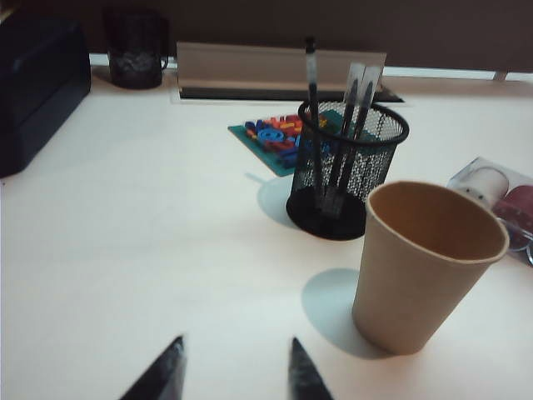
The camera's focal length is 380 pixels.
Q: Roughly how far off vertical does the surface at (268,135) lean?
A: Roughly 89°.
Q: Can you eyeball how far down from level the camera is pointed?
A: Roughly 35°.
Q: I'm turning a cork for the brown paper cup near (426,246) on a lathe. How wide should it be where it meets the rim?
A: Roughly 0.068 meters.
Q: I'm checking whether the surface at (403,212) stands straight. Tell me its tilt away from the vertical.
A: Roughly 7°.
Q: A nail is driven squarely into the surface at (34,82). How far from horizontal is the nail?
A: Roughly 5°.
